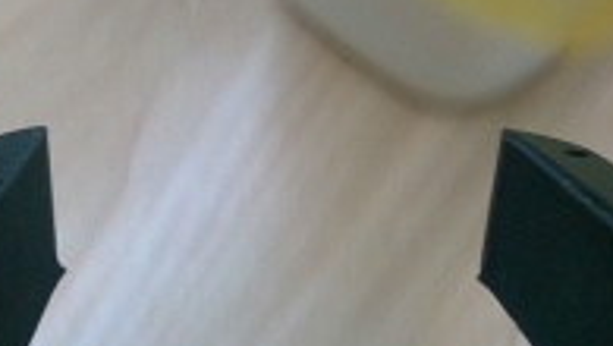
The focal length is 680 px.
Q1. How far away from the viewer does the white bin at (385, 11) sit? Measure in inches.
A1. Its depth is about 8 in.

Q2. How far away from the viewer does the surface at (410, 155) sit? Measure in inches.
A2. Its depth is about 8 in.

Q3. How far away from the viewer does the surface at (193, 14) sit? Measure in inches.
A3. Its depth is about 10 in.

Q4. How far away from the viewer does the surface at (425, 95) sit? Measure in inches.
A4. Its depth is about 9 in.

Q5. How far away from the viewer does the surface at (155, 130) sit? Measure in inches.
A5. Its depth is about 9 in.

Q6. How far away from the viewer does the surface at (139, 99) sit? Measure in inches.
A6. Its depth is about 9 in.

